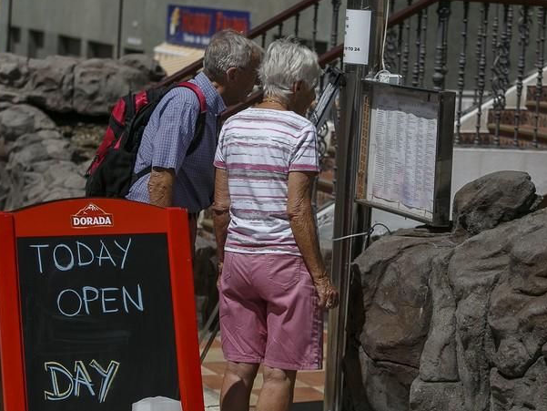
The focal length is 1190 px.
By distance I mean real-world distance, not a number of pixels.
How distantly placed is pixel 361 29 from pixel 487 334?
1.47 meters

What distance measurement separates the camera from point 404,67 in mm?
8966

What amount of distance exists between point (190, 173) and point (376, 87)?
2.83 feet

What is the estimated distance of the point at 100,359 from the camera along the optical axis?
415cm

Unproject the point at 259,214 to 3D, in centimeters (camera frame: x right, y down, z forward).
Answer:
(-5, 3, 446)

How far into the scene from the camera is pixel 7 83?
9.98 meters

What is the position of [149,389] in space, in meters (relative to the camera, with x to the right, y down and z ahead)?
(-0.44, 0.65, 4.20)

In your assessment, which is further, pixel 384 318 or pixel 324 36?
pixel 324 36

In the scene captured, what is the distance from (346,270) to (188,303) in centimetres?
100

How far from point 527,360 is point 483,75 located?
501 cm

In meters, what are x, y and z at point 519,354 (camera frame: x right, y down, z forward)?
(0.81, 0.49, 3.92)

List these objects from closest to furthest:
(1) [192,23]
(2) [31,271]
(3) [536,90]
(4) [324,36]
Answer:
1. (2) [31,271]
2. (3) [536,90]
3. (4) [324,36]
4. (1) [192,23]

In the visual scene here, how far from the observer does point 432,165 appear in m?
4.62

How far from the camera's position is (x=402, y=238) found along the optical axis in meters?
4.92

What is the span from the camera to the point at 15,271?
406cm

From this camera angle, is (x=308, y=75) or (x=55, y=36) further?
(x=55, y=36)

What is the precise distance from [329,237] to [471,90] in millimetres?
5471

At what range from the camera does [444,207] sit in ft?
15.3

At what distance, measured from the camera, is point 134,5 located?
20946mm

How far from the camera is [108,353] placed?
4.17 meters

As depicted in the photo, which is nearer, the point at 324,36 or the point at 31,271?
the point at 31,271

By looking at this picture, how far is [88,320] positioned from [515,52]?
30.9 ft

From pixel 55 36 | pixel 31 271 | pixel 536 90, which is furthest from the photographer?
pixel 55 36
